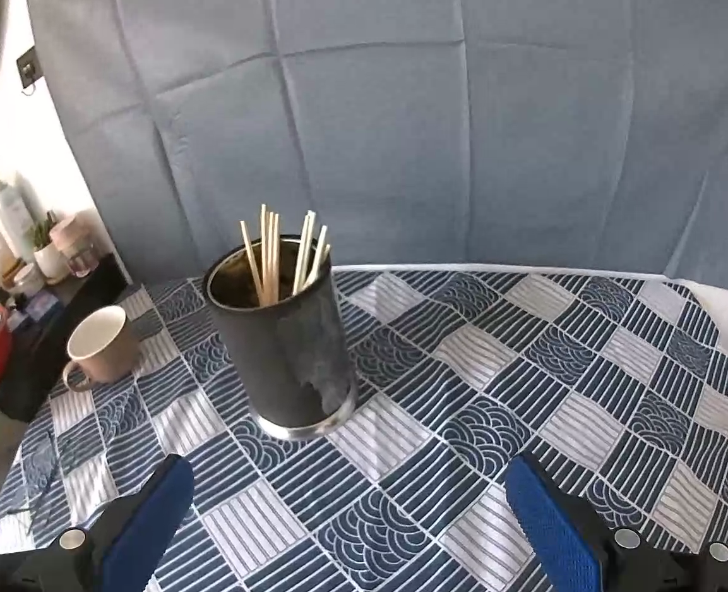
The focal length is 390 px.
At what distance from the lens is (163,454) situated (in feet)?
1.153

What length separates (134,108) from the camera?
43.2cm

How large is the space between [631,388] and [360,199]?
41.1 centimetres

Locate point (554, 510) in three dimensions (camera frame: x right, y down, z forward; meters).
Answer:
(0.048, 0.051, 0.077)

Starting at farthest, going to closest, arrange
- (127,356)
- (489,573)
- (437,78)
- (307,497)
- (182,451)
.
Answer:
1. (127,356)
2. (437,78)
3. (182,451)
4. (307,497)
5. (489,573)

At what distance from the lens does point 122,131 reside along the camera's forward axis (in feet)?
1.493

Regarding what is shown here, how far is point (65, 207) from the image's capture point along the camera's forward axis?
0.543 metres

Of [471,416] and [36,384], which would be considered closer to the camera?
[471,416]

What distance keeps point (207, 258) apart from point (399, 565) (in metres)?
0.519

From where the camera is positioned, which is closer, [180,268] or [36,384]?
[36,384]

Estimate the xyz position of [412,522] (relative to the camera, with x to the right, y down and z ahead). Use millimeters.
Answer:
(44, 189, 286)

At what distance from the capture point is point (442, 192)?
481 mm

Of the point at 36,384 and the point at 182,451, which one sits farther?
the point at 36,384

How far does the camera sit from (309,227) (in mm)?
327

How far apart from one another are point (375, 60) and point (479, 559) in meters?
0.501

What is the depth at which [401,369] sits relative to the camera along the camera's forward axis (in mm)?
424

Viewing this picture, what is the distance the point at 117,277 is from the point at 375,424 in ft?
1.819

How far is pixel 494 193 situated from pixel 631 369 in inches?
10.94

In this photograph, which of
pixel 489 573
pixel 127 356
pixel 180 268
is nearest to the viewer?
pixel 489 573

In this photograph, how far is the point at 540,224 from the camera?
48.8cm

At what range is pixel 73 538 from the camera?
0.176 feet

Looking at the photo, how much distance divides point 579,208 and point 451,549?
44.2 centimetres

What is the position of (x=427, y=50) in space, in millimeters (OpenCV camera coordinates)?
(72, -276, 368)
